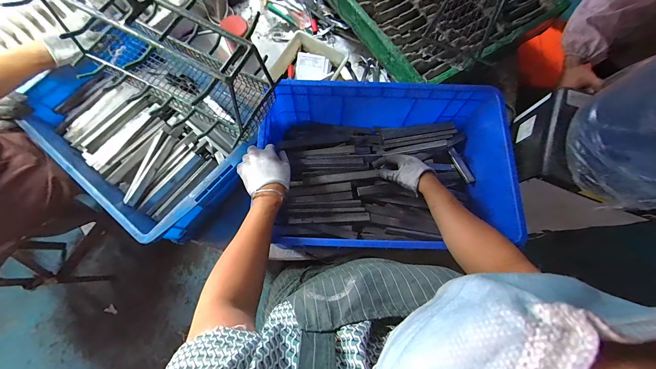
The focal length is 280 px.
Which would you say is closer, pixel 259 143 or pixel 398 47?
pixel 259 143

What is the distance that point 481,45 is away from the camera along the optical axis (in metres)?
0.81

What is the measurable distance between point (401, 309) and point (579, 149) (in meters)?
0.56

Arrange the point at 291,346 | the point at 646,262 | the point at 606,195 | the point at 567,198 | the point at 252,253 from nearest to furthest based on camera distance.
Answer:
the point at 291,346, the point at 252,253, the point at 606,195, the point at 567,198, the point at 646,262

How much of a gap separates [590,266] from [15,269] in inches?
75.66

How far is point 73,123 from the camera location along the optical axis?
0.67 m

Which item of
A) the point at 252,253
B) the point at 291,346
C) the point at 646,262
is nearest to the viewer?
the point at 291,346

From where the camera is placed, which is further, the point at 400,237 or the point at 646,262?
the point at 646,262

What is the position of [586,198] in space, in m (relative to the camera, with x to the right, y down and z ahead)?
(0.584, 0.032, 0.627)

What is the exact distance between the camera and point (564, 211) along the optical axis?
2.392 feet

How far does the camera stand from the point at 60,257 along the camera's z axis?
48.68 inches

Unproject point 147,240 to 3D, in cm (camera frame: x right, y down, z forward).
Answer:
(-35.5, 11.1, 54.6)

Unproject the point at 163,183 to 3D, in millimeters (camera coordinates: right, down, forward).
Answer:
(-386, -1, 650)

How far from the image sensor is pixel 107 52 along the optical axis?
0.50m

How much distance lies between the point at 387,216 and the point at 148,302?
47.66 inches

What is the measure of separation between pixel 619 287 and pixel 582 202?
16.24 inches

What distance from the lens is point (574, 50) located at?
736mm

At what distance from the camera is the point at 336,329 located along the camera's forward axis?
24.2 centimetres

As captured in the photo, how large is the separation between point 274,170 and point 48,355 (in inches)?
57.67

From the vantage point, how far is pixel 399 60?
74.2 cm

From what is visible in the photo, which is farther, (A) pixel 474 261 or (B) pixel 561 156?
(B) pixel 561 156

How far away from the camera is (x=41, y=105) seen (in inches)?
25.61

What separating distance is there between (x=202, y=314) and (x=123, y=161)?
48.4cm
